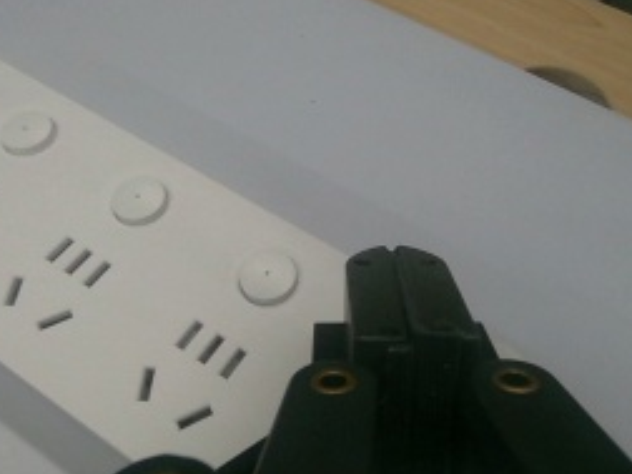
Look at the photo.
Input: Looking from the camera, on which side of the white power strip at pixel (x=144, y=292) would you fail to find the round switch button at pixel (x=28, y=129), right or left?
A. right
B. left
Output: A
Input: If this photo were flipped top-to-bottom, on which side would the round switch button at pixel (x=28, y=129) appear, left or right?
A. right
B. left
Output: B
Input: Viewed upside down, would the round switch button at pixel (x=28, y=129) look higher in the photo than the white power strip?
A. no
B. yes
Output: A
Input: Where would you grab the white power strip, its left or right side, to pull it out toward the nearest side edge of the image?
A. right
B. left
Output: B
